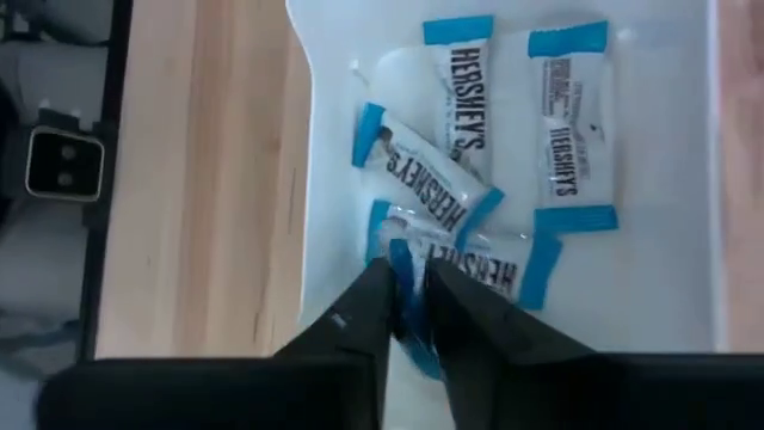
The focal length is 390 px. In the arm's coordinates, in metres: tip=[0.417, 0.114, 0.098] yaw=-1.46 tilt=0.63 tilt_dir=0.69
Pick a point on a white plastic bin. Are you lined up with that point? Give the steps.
White plastic bin: pixel (638, 282)
Going straight down, the gripper lands at: (417, 276)
Gap right in the image ≈ 0.073 m
Gap up in the image ≈ -0.003 m
Image right, in the arm's axes = (cos(yaw), sin(yaw)) = (cos(-1.46), sin(-1.46)) = (0.111, -0.994)
Image up, in the arm's axes = (-sin(yaw), cos(yaw)) = (0.994, 0.111)
Move = gap right · image right + gap up · image up = 0.073 · (0.111, -0.994) + (-0.003) · (0.994, 0.111) = (0.005, -0.073) m
Goal = tip + move = (0.417, 0.114) + (0.005, -0.073) = (0.422, 0.041) m
Length of the move = √(0.005² + (-0.073)²) = 0.073 m
Lined up (within 0.02 m)? 0.073 ≥ 0.02, so no
